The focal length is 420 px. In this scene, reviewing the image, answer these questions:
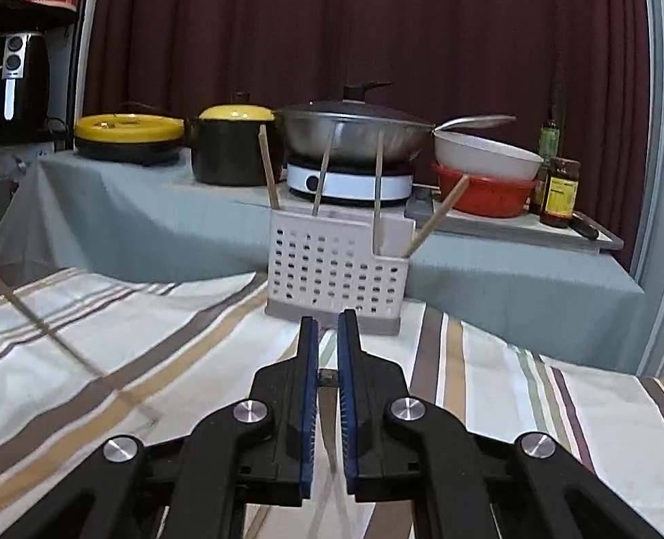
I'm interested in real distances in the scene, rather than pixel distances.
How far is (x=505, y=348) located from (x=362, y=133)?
41.2 centimetres

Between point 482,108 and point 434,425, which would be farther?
point 482,108

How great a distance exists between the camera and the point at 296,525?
0.839ft

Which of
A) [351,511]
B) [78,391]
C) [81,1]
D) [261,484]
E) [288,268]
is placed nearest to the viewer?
[261,484]

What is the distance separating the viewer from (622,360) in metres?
0.575

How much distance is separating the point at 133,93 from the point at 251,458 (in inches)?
57.99

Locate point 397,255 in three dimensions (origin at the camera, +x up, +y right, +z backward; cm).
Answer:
(1.8, 8.3, -52.8)

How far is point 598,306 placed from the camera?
56.8 centimetres

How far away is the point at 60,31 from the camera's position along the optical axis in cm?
101.4

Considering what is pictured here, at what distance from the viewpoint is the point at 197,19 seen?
109.5 cm

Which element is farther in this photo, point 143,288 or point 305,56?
point 305,56

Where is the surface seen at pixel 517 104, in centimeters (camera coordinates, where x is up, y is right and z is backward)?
(43.5, 50.8, -99.1)

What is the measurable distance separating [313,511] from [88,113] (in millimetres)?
1435

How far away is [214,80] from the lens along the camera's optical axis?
1167mm

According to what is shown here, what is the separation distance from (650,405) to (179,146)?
1.097 m

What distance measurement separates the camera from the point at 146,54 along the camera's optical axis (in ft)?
3.860

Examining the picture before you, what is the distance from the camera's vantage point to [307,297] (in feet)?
1.807

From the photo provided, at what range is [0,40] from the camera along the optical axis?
792 mm

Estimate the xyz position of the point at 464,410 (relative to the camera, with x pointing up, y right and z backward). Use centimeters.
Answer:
(-14.8, 13.5, -40.0)

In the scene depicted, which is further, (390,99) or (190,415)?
(390,99)

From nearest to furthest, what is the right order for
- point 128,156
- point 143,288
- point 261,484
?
point 261,484
point 143,288
point 128,156

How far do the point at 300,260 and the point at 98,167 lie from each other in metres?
0.585
